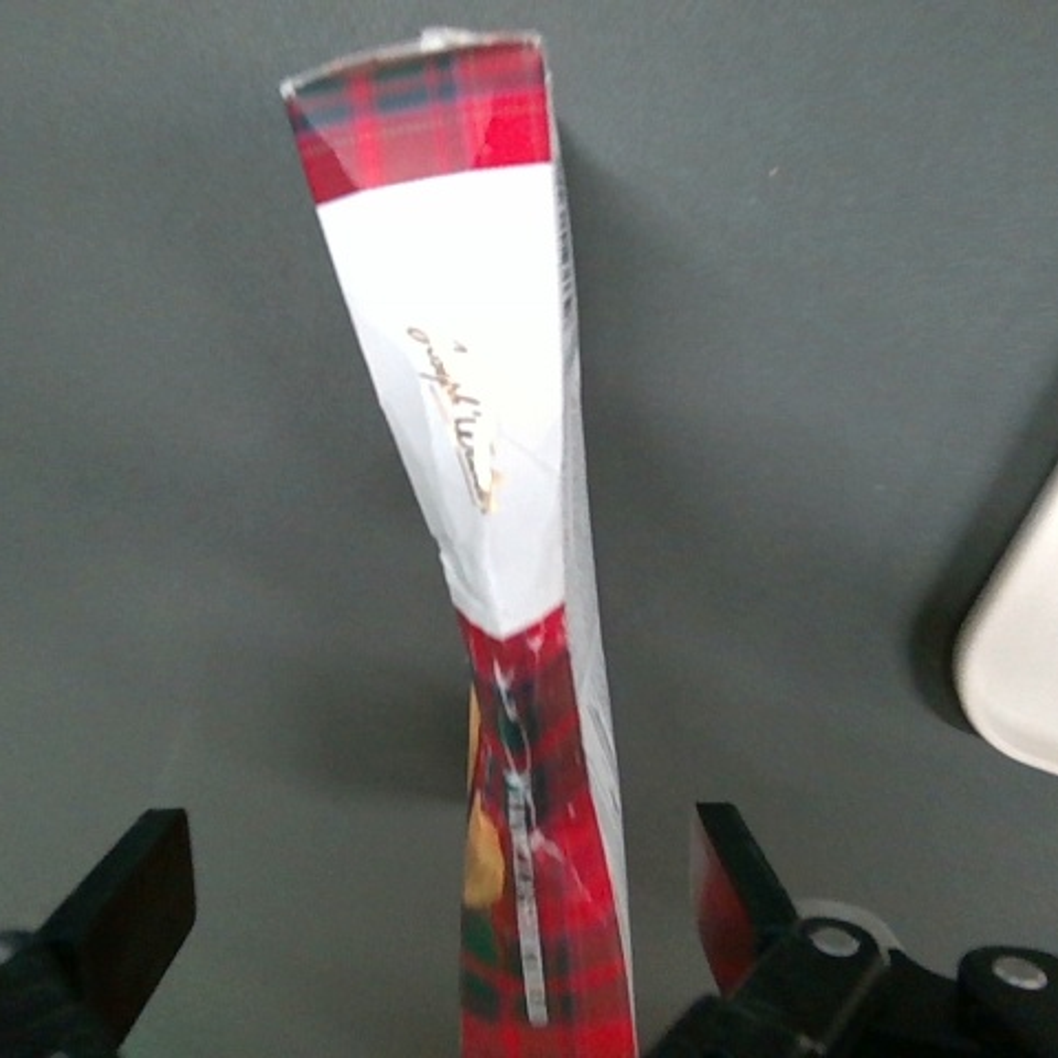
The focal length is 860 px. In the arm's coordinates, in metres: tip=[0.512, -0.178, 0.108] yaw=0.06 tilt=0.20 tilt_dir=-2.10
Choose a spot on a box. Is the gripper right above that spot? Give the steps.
Box: pixel (492, 594)
Spot straight below the gripper: (494, 597)
Gap right in the picture ≈ 0.012 m
Gap up in the picture ≈ 0.047 m
Picture right, in the arm's axes = (cos(yaw), sin(yaw)) = (cos(0.06), sin(0.06)) = (0.998, 0.060)
Picture up, in the arm's axes = (-sin(yaw), cos(yaw)) = (-0.060, 0.998)
Move = gap right · picture right + gap up · picture up = 0.012 · (0.998, 0.060) + 0.047 · (-0.060, 0.998) = (0.009, 0.048) m
Goal = tip + move = (0.512, -0.178) + (0.009, 0.048) = (0.521, -0.130) m
Length of the move = √(0.009² + 0.048²) = 0.049 m
Lined up (within 0.02 m)? 0.049 ≥ 0.02, so no
